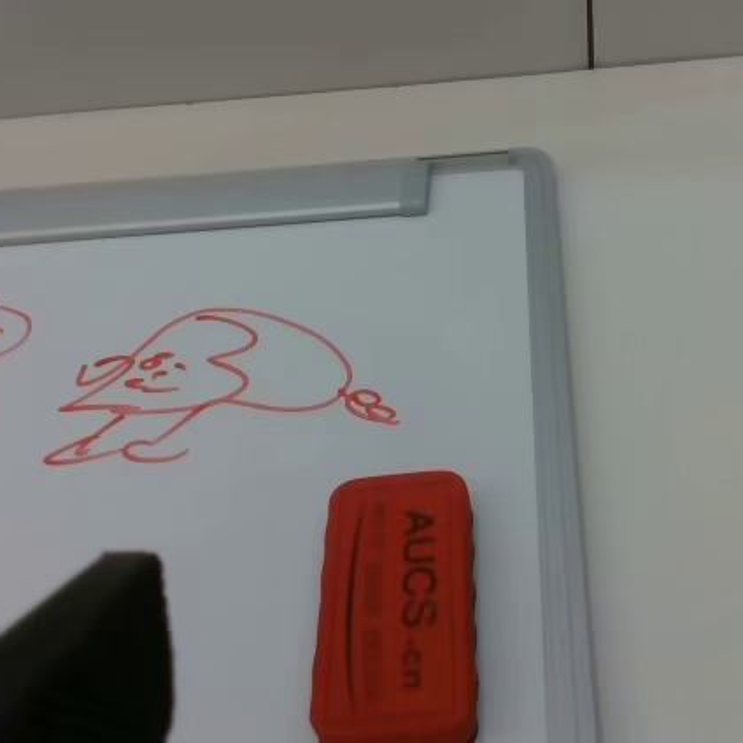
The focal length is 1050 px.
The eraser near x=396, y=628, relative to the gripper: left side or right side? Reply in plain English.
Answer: In this image, the eraser near x=396, y=628 sits on the gripper's left.
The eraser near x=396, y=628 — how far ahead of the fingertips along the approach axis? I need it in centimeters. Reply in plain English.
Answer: The approach depth from the fingertips to the eraser near x=396, y=628 is about 20.9 centimeters.
